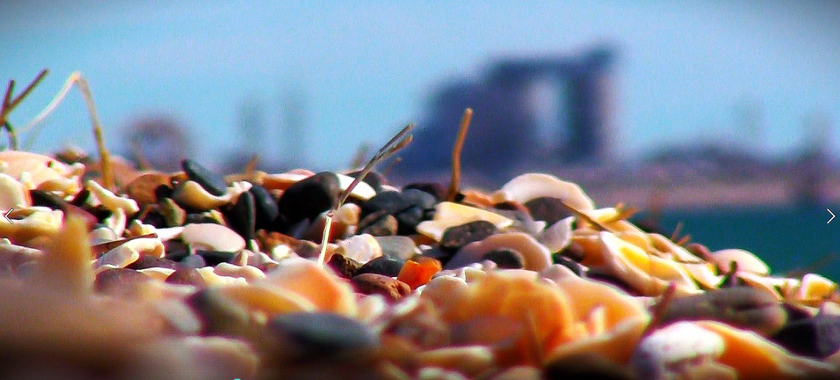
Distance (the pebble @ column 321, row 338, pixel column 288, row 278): 4 cm
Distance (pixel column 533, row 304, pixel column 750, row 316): 8 cm
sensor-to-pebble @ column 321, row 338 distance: 24 cm
